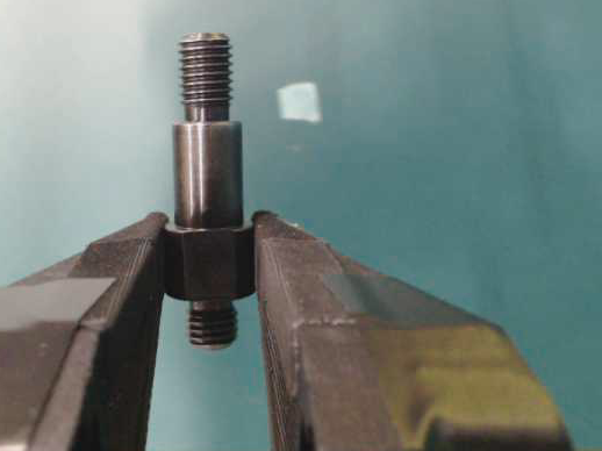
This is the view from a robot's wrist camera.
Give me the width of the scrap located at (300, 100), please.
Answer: 1.4 cm
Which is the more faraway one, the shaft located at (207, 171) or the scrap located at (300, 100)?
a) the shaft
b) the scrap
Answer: b)
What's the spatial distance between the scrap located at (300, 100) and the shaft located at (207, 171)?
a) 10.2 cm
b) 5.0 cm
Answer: a)
